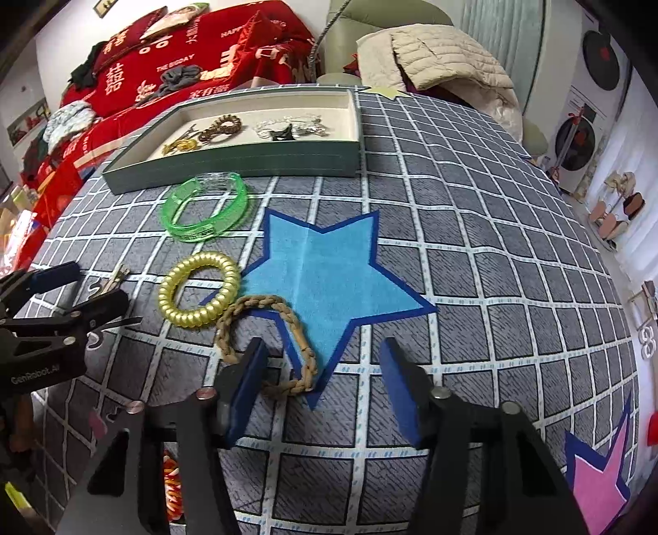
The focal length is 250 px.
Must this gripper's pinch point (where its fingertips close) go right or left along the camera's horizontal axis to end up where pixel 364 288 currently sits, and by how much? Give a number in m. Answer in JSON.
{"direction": "right", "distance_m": 0.024}

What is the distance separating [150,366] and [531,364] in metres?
0.23

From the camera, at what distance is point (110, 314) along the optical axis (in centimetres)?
11.6

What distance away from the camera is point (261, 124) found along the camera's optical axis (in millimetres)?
278

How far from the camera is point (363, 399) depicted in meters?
0.11

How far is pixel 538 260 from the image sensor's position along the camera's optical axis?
0.524 ft

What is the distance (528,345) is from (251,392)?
0.16 metres

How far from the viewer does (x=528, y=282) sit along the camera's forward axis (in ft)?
0.48

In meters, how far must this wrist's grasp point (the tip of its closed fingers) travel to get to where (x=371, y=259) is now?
0.07

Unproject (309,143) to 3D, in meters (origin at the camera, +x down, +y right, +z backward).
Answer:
(-0.110, -0.010, -0.181)

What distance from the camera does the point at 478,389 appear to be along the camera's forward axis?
0.11m

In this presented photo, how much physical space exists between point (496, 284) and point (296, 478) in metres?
0.17

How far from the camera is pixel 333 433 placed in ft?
0.34

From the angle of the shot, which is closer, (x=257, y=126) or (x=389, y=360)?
(x=389, y=360)

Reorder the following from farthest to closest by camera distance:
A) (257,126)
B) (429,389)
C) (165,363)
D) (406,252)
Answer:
(257,126), (406,252), (165,363), (429,389)

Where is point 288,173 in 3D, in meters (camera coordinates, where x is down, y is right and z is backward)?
(-0.095, -0.029, -0.208)

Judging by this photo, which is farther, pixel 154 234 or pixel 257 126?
pixel 257 126

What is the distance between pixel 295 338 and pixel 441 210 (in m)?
0.15

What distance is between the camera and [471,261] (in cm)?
15.7

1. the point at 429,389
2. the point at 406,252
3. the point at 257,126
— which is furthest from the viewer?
the point at 257,126

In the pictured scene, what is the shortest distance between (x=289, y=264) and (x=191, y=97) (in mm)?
1218

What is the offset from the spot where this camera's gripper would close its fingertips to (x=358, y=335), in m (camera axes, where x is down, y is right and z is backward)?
(-0.008, 0.018, -0.002)

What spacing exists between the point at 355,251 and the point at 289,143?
0.10m

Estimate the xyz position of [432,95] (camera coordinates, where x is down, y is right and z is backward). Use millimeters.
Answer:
(-531, 316, -526)

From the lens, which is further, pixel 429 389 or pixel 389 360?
pixel 389 360

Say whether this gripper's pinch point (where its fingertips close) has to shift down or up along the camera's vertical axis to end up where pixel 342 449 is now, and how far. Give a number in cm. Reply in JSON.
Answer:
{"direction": "down", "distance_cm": 4.1}

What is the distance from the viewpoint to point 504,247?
165 mm
